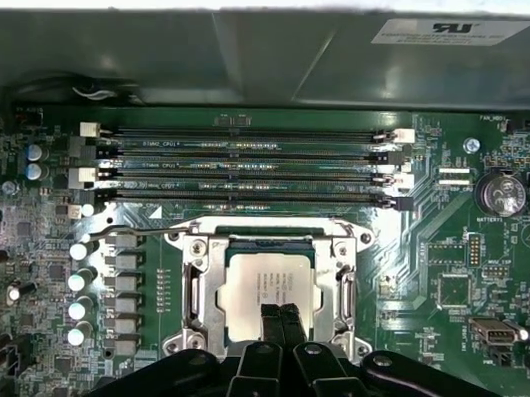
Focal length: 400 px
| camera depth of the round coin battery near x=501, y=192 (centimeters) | 19 |
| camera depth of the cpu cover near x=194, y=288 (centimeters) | 19 |
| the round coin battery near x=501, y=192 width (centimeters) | 2 |
